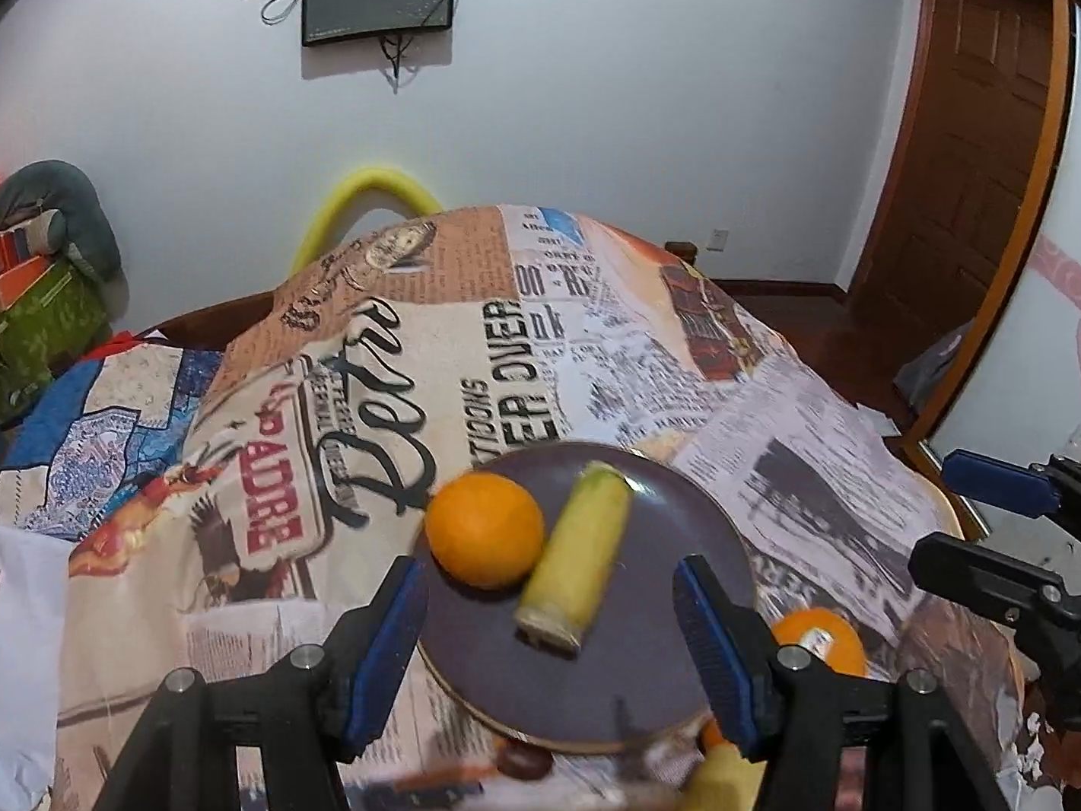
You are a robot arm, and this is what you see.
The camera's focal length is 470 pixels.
distant one of the newspaper-print cloth @ 443,344, the dark round plate = the newspaper-print cloth
width of the large round orange @ 481,523 = 0.059 m
dist the newspaper-print cloth @ 443,344 to the dark round plate @ 629,687 = 0.342 m
